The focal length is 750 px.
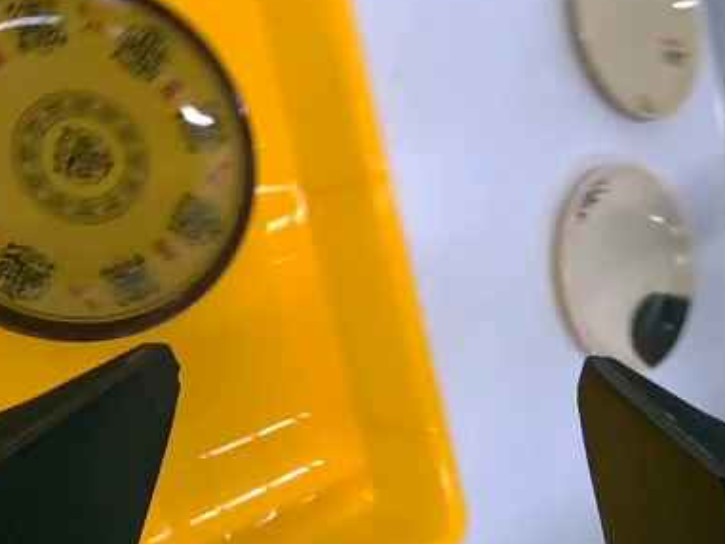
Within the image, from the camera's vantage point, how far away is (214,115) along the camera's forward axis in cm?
34.5

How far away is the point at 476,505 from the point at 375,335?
0.148m

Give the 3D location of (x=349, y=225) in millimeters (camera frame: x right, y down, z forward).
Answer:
(-6, -23, 366)

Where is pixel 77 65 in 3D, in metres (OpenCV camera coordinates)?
(-0.118, -0.086, 0.317)

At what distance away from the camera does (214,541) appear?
1.151ft

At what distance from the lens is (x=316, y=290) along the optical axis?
39.0 cm

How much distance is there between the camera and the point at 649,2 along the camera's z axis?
0.576 m

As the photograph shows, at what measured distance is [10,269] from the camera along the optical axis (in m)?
0.297

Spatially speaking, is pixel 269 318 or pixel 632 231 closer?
pixel 269 318

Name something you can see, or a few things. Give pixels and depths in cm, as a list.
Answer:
- yellow plastic bin (368, 411): 39.4 cm

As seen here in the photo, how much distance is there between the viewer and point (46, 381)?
1.028ft

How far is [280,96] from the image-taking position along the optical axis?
1.252 feet

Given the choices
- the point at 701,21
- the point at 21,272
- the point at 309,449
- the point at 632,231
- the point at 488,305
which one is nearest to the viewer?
the point at 21,272

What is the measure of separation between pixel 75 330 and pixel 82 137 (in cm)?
8.0

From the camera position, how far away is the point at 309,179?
1.246ft

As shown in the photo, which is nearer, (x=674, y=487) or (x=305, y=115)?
(x=674, y=487)

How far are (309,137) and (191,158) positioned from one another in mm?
61

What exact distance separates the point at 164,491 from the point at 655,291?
0.395 meters
